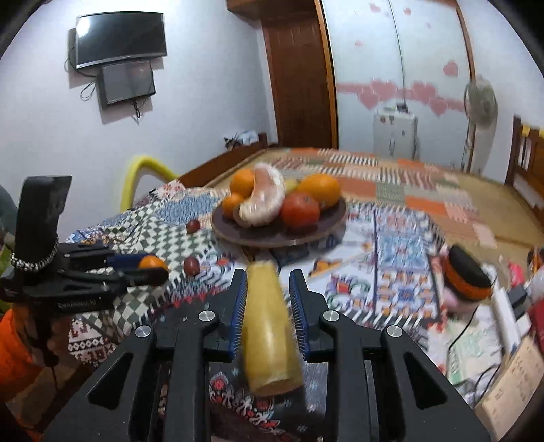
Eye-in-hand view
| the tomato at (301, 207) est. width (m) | 0.048 |
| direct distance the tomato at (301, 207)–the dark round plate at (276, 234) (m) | 0.049 |
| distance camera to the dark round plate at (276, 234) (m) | 0.266 |
